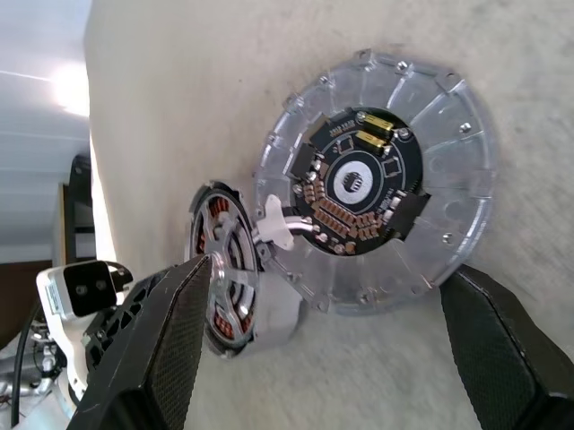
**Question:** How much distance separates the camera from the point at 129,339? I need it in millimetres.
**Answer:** Roughly 68 mm

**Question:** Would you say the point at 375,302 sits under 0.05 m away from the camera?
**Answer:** No

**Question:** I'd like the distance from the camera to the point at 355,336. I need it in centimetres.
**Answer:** Roughly 13.6 cm

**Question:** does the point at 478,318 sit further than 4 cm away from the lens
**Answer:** Yes

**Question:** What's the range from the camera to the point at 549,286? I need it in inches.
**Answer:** Roughly 3.5 in

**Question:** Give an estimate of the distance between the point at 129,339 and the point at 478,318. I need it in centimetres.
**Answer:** Roughly 7.4 cm

